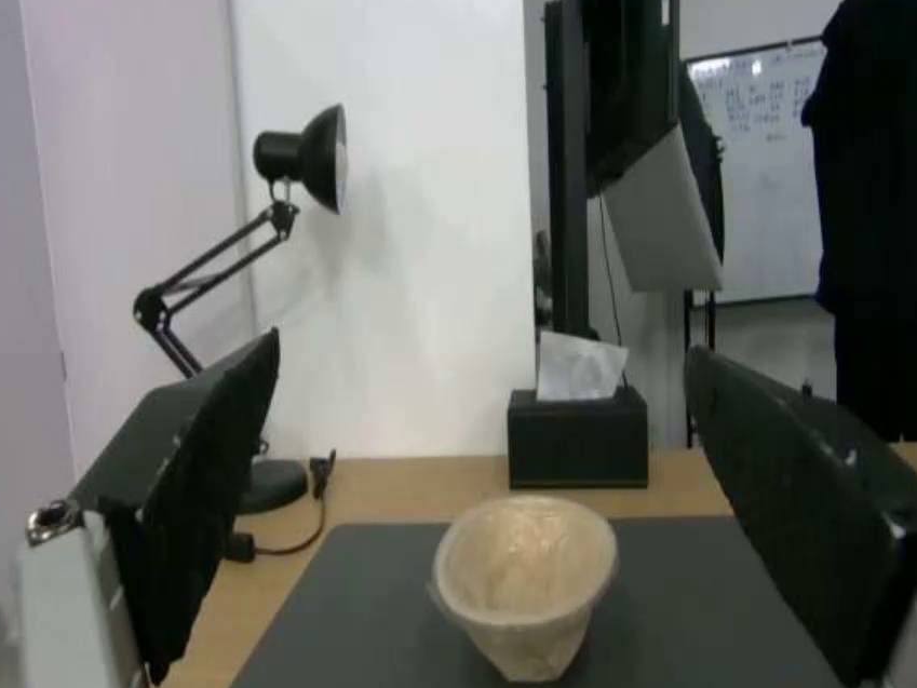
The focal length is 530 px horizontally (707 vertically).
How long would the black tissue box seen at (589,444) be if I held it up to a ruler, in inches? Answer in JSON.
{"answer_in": 7.8}
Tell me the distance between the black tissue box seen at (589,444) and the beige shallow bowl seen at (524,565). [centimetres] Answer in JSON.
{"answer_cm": 28.5}
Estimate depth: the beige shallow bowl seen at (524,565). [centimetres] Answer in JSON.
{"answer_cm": 52.1}
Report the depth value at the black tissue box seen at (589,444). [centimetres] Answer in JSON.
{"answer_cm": 76.5}
